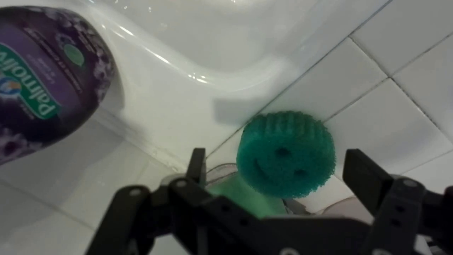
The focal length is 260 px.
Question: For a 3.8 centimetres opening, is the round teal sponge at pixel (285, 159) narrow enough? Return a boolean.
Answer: false

